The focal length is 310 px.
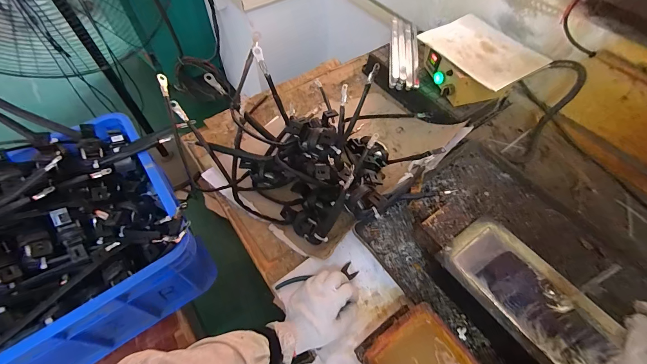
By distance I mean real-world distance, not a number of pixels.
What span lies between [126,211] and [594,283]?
810 millimetres

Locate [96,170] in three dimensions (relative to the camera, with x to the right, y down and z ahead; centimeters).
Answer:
(-47.0, -2.5, 63.6)

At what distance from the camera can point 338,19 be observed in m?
1.40

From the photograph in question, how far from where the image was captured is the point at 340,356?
500mm

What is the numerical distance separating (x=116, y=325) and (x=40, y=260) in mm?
185

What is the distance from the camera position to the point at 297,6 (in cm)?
140.8

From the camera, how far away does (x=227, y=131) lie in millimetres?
820

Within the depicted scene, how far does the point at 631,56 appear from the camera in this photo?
62.2 cm

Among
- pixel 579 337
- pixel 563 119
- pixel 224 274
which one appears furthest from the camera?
pixel 224 274

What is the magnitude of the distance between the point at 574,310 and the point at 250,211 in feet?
1.97

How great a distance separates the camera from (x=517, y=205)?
665mm

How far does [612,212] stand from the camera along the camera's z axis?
667 millimetres

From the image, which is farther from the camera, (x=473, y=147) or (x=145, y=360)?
(x=473, y=147)

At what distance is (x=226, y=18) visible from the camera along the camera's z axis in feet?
4.84

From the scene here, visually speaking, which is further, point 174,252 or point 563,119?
point 563,119

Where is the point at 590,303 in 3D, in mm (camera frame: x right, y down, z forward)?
(403, 185, 464)

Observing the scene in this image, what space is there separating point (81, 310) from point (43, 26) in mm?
1192

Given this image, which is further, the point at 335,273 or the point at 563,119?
the point at 563,119

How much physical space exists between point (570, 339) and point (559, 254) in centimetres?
20.7

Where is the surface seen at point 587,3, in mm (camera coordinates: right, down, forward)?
(593, -402, 689)

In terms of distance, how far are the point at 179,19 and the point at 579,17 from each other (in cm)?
185.3

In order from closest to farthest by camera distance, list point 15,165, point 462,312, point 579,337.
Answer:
1. point 579,337
2. point 462,312
3. point 15,165

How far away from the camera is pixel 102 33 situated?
3.754 ft
